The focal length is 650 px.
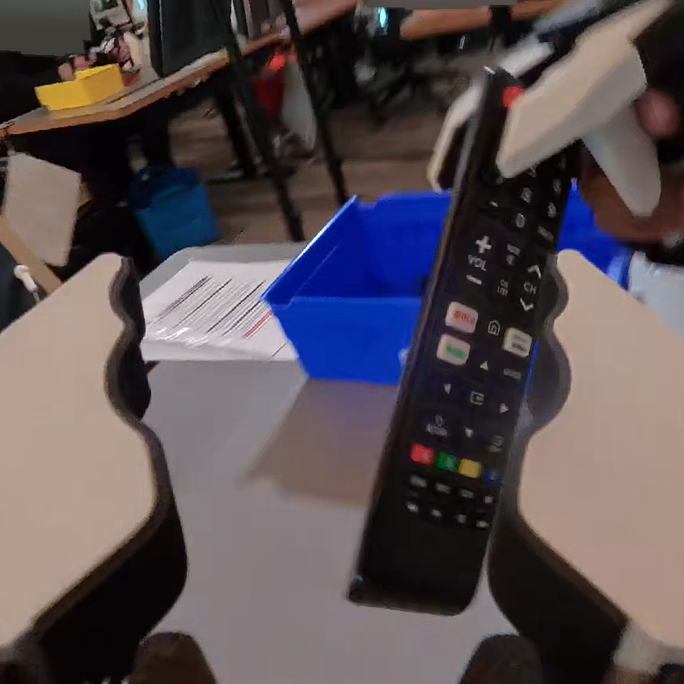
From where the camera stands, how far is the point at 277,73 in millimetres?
4126

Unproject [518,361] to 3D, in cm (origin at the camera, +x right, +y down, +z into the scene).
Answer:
(5.6, 0.5, 20.5)

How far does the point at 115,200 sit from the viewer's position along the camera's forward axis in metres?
2.862

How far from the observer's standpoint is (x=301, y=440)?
577 millimetres

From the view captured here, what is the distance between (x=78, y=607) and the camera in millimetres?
66

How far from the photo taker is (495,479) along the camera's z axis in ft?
0.662

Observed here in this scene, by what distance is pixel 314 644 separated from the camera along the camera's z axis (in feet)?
1.367

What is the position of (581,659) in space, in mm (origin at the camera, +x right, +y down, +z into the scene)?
(25, 32, 69)

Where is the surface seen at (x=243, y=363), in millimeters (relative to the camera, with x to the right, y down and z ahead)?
(-105, 19, 699)

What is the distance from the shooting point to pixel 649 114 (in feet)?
0.700

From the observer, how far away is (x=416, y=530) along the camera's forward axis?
0.195 m

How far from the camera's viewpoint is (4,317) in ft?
1.600
